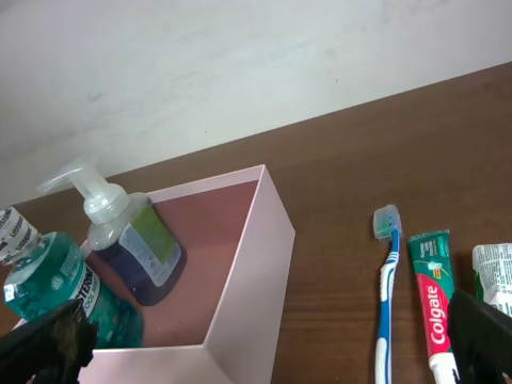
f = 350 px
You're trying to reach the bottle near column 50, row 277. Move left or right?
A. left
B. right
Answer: A
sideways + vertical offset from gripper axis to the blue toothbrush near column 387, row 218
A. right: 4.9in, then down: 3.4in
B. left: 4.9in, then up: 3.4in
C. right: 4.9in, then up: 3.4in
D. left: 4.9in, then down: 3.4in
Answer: A
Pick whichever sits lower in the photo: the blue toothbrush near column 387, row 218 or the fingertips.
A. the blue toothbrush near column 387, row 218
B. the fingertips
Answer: B
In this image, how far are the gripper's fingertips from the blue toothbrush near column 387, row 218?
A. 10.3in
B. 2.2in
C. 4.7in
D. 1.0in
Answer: A
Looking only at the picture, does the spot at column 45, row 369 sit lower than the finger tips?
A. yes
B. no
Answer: A
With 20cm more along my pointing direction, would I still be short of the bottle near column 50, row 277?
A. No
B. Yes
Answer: A
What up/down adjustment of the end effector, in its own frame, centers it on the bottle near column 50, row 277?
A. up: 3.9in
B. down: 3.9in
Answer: B
